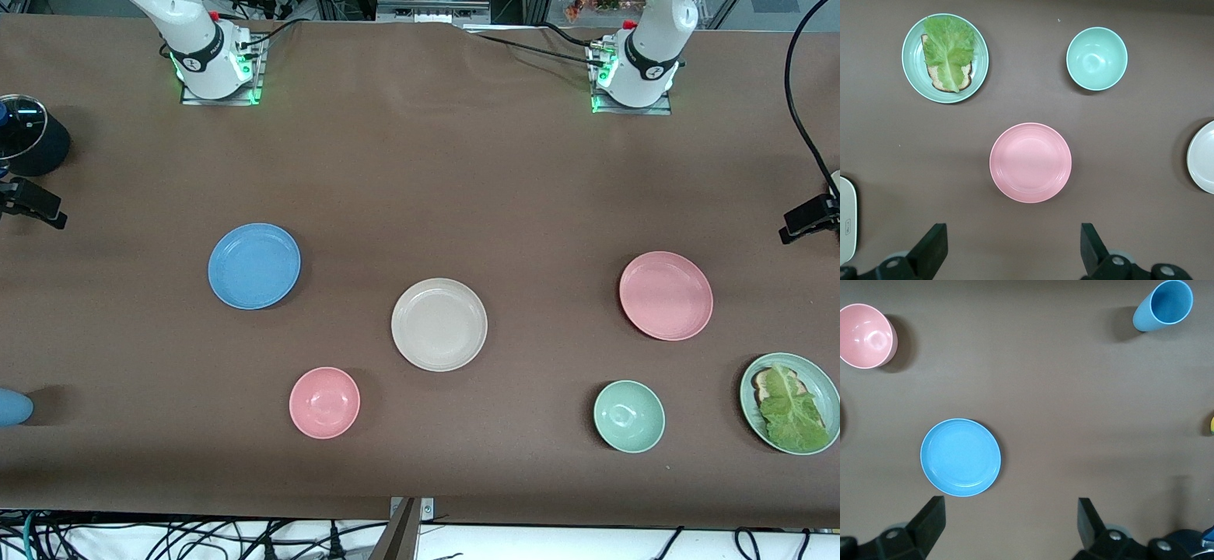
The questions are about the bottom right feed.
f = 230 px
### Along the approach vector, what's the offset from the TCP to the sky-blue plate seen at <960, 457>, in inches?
15.7 in

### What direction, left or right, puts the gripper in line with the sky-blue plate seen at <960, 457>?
left

